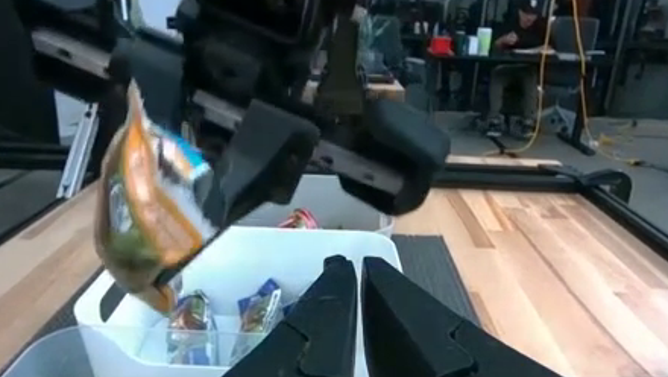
What's the distance to the surface at (x=638, y=50) from the camera position? Reply in plain English.
Answer: The surface at (x=638, y=50) appears at a camera distance of 4.30 metres.
Estimate depth: the surface at (x=592, y=107). Reply in plain English.
Answer: The surface at (x=592, y=107) appears at a camera distance of 4.45 metres.
Estimate how far from the lens the surface at (x=214, y=285) is. Reply in plain English.
Answer: The picture puts the surface at (x=214, y=285) at a depth of 0.40 metres.
Judge whether the surface at (x=519, y=172) lies more than 1.7 metres away from the camera.
Answer: No.
Distance between the surface at (x=519, y=172) and the surface at (x=214, y=285) please
Reply in plain English.
Answer: The surface at (x=519, y=172) and the surface at (x=214, y=285) are 0.57 metres apart.
How far is the surface at (x=431, y=76) away from the surface at (x=592, y=107)? Reply in plain English.
Answer: The estimated distance from the surface at (x=592, y=107) to the surface at (x=431, y=76) is 1.55 metres.
distance camera the surface at (x=67, y=181)
Reply in plain English.
Answer: Relative to the camera, the surface at (x=67, y=181) sits at a depth of 0.66 metres.
